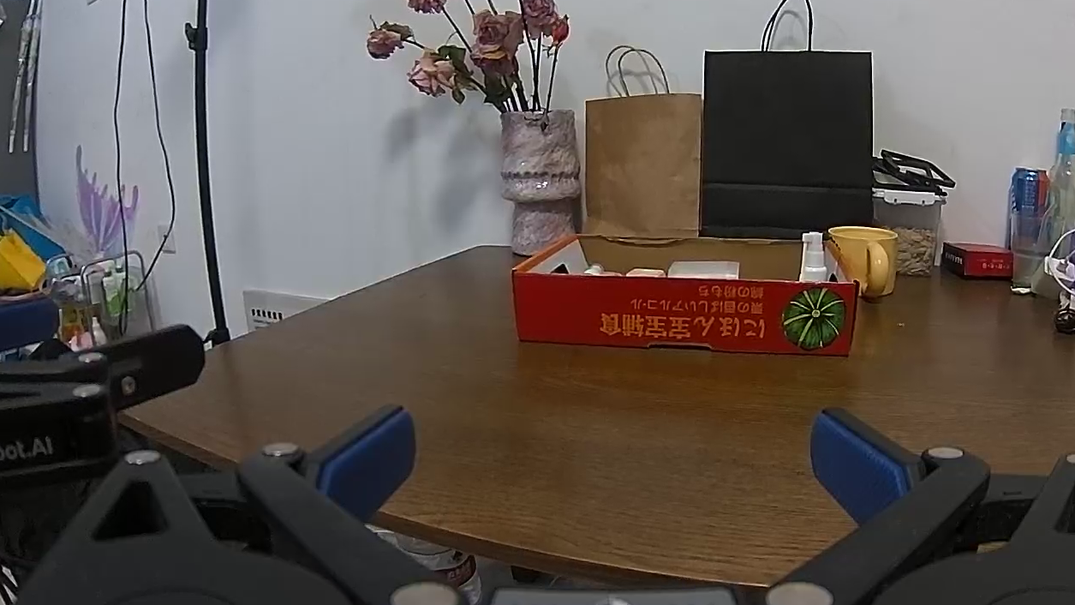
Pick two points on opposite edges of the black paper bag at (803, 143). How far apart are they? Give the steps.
Actual size ≈ 25.6 cm
Opposite edges: (701, 143), (873, 143)
Apparent size = 873 − 701 = 172 px
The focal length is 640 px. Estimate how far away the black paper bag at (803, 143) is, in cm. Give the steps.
Depth = focal length × actual size / apparent size = 640 × 25.6 / 172 = 95.3 cm
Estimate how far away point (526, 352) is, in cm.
60.5
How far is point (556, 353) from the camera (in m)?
0.602
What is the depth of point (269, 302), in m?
1.458
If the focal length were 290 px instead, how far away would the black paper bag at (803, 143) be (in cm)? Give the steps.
Depth = focal length × actual size / apparent size = 290 × 25.6 / 172 = 43.2 cm
